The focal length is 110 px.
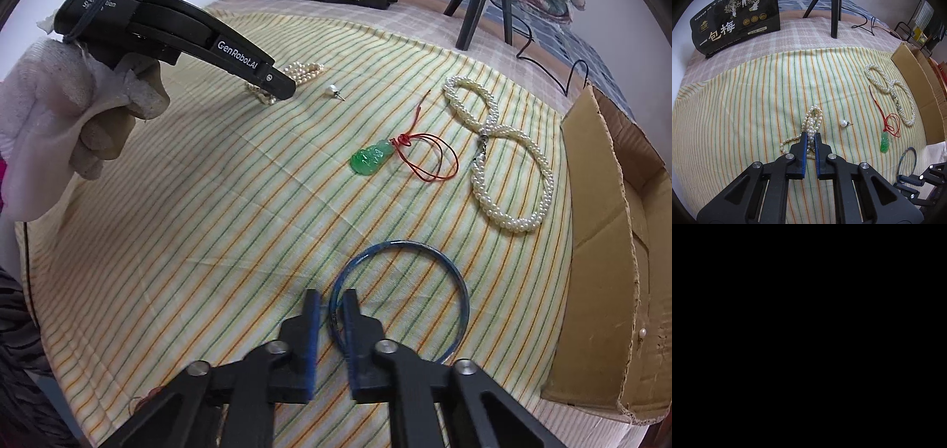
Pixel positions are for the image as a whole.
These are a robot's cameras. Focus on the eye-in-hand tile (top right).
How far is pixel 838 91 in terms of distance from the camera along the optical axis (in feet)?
0.463

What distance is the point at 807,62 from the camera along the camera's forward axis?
0.155 m

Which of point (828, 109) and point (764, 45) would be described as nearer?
point (828, 109)

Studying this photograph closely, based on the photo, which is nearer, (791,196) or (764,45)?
(791,196)

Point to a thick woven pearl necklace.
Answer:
(893, 89)

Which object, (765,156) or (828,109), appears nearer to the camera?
(765,156)

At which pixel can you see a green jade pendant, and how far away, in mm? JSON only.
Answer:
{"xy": [884, 143], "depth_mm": 118}

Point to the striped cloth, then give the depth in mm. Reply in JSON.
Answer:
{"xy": [749, 103], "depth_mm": 125}

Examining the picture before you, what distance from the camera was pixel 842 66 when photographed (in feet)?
0.518

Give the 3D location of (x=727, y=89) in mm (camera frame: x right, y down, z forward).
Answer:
(-131, -31, 128)

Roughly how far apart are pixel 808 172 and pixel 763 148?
0.058m

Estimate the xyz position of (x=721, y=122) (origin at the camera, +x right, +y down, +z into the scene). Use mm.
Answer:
(-124, 20, 111)

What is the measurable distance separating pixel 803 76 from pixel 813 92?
29 millimetres

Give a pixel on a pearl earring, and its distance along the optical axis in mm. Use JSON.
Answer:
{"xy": [844, 123], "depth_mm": 124}

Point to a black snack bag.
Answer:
(735, 25)

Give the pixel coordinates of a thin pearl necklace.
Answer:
(813, 118)

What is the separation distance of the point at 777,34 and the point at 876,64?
0.222 meters

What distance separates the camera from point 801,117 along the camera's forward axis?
0.125 m

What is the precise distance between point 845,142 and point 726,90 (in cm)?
18.9

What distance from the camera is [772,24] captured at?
0.577 ft

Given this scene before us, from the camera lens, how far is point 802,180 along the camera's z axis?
100 mm

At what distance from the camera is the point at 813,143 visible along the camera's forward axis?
115 mm

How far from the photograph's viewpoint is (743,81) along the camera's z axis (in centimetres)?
13.5
